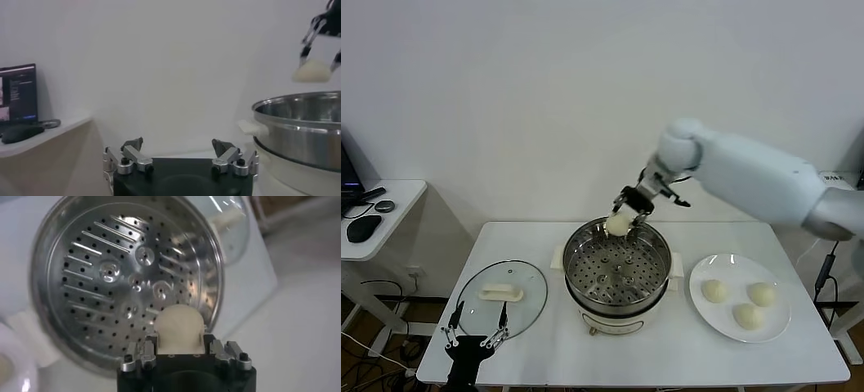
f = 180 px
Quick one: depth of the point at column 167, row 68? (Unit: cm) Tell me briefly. 71.1 cm from the camera.
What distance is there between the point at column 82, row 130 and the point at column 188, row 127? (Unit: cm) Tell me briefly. I'd say 47.7 cm.
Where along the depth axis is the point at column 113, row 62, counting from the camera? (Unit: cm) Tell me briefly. The camera is 73.0 cm from the point at column 113, row 62.
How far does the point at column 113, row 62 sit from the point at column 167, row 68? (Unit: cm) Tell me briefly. Looks like 22.6 cm.
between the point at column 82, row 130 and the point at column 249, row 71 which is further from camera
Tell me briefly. That's the point at column 82, row 130.
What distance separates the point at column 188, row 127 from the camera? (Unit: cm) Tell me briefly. That's 73.4 cm.
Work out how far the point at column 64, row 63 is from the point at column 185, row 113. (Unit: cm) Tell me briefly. Somewhere around 56.2 cm.
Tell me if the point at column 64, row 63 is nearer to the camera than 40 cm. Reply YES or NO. NO.
